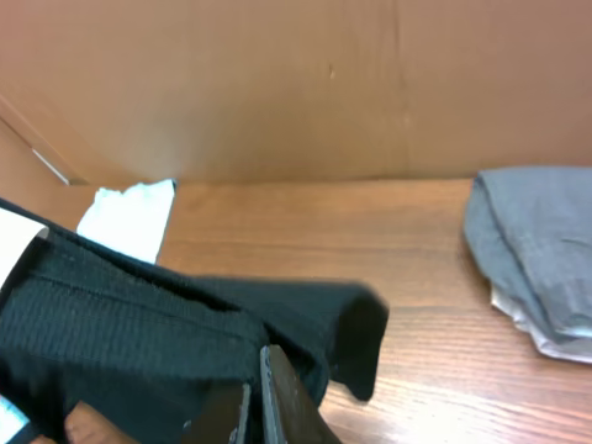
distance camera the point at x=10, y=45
Roughly 67.3 centimeters from the viewpoint.

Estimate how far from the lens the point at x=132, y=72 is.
Its depth is about 67.9 centimeters.

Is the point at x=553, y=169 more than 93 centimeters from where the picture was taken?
no

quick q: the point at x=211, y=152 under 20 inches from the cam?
no

